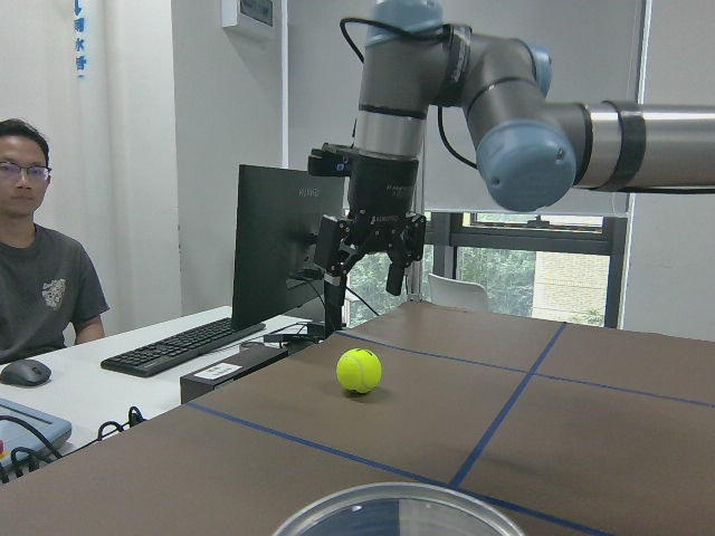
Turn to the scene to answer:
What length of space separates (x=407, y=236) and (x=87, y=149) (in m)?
2.112

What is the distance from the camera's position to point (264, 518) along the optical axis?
49.0cm

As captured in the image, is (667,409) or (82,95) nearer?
(667,409)

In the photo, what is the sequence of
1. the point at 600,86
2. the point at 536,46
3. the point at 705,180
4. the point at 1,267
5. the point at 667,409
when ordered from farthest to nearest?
the point at 600,86
the point at 1,267
the point at 667,409
the point at 536,46
the point at 705,180

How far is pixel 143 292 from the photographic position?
2.404m

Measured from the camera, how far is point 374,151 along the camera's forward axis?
1.793 ft

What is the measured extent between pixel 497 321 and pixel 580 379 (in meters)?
0.372

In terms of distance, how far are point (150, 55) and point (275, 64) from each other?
74.0cm

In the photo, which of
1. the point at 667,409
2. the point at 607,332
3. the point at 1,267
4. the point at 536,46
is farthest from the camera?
the point at 1,267

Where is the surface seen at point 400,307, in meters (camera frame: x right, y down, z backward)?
(0.111, 0.096, -1.335)

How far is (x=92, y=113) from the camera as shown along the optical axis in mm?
2260

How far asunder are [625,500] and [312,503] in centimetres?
31.6

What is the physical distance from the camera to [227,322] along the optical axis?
1.484 metres

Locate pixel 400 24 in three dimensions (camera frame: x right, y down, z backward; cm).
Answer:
(4.1, -23.6, -49.6)

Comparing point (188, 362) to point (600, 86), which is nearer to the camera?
point (188, 362)

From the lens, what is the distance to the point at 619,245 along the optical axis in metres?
2.349

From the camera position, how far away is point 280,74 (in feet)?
9.298

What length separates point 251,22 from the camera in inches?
100.07

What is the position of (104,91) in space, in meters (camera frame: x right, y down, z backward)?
(-1.119, -0.794, -2.290)

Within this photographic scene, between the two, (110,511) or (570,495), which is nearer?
(110,511)

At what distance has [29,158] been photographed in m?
1.428

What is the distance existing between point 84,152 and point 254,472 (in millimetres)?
2157

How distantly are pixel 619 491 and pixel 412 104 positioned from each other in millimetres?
457
